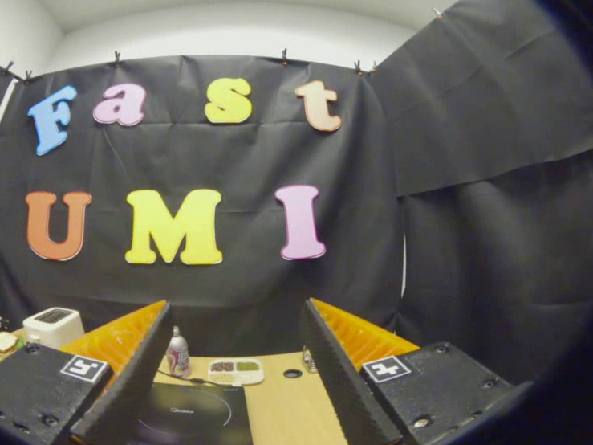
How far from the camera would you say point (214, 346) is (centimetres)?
Maybe 84.0 centimetres.
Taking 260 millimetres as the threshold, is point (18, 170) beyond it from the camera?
yes
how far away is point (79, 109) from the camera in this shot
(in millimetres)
I'd estimate 723 millimetres.
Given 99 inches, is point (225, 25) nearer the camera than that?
yes
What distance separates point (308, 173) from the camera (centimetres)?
About 96.7 centimetres from the camera.
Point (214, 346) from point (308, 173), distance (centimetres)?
Roughly 83.4 centimetres in a straight line.
